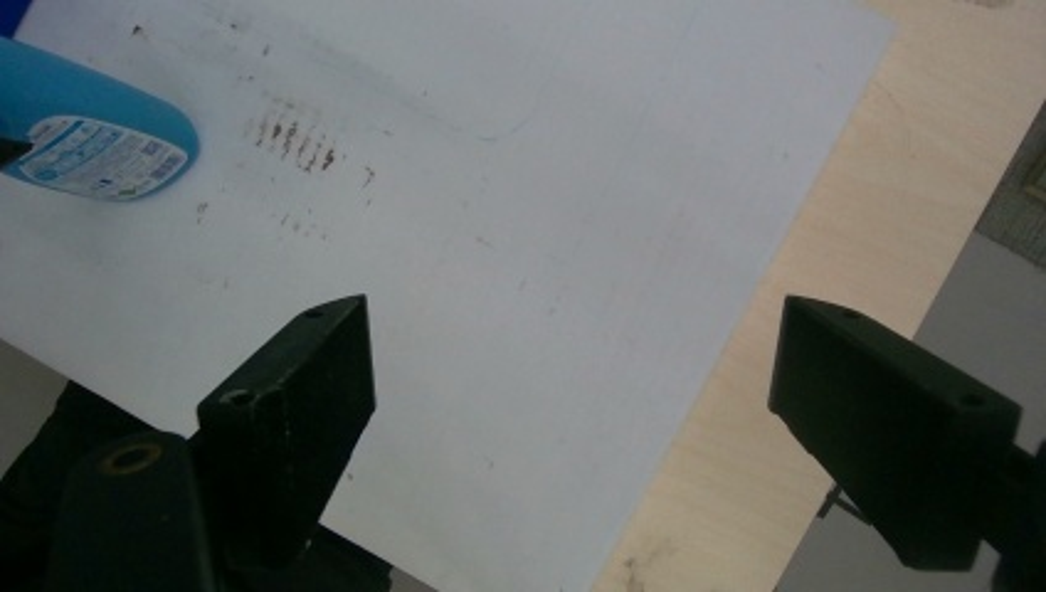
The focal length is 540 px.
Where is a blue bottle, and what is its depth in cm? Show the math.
Pixel: (99, 141)
Endpoints: (64, 190), (106, 77)
Size in the image = sqrt((106 - 64)^2 + (190 - 77)^2) = 121 px
Actual size ≈ 7.8 cm
Depth = focal length * actual size / size in the image = 540 * 7.8 / 121 = 34.8 cm
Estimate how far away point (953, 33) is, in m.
0.38
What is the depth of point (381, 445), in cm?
38.9
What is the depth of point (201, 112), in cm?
39.8
